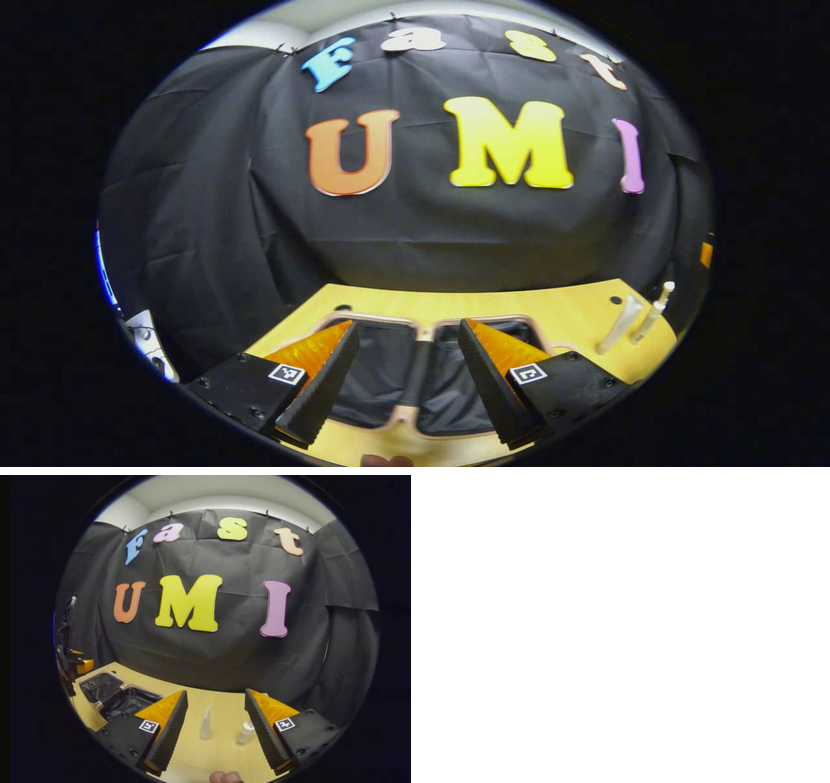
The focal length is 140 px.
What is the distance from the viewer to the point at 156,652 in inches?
32.87

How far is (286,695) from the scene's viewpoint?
0.677m

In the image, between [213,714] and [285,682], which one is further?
[285,682]

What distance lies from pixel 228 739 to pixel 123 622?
1.035m

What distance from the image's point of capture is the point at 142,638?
0.861 metres

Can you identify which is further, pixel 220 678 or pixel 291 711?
pixel 220 678

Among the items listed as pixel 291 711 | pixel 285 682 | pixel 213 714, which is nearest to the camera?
pixel 291 711

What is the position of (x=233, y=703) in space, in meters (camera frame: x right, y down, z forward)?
(0.140, 0.429, 0.618)

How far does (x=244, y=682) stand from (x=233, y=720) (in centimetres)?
29.6

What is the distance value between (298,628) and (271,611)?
0.200m

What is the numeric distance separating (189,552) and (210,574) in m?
0.247

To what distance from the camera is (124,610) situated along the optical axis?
0.914 meters

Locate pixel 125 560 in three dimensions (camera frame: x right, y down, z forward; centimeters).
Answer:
(-68.6, -68.4, 91.6)

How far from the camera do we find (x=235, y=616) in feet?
2.318

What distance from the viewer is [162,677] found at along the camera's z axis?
844 mm

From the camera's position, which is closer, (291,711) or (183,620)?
(291,711)

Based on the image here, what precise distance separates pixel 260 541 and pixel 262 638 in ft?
2.262

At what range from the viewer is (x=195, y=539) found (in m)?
0.746

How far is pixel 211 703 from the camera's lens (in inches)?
24.11

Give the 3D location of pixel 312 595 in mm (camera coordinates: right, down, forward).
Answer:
(639, -253, 647)

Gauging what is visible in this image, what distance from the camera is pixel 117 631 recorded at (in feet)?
3.091

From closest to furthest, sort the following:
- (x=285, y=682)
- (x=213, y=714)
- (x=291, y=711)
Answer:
1. (x=291, y=711)
2. (x=213, y=714)
3. (x=285, y=682)

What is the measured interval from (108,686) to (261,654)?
2.816ft
